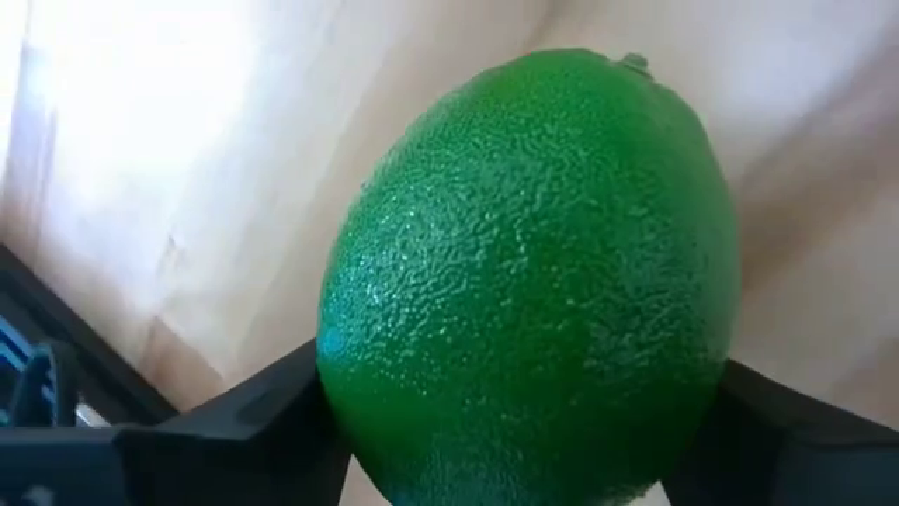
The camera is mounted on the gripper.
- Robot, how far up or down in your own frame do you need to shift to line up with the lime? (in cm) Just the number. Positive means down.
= -3.2
